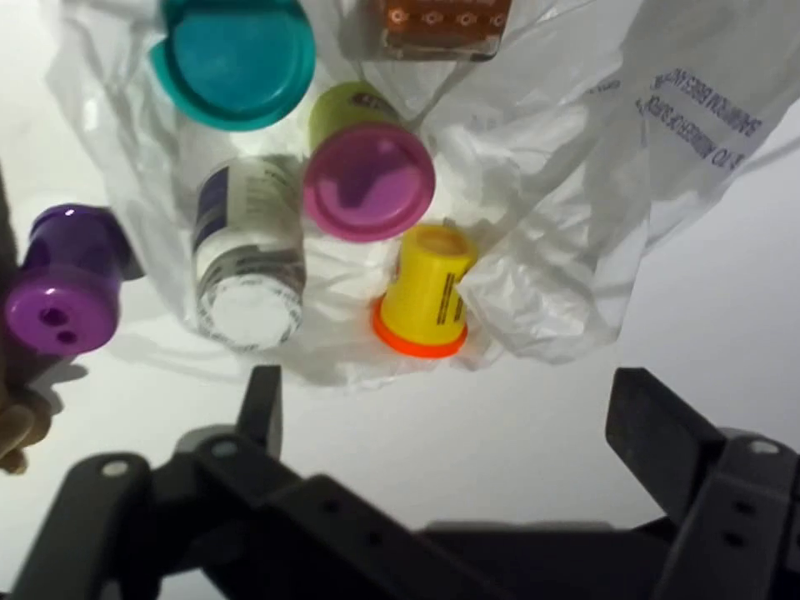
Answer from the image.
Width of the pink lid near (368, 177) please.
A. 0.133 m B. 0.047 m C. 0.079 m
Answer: B
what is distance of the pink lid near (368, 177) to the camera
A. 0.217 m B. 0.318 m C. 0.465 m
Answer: A
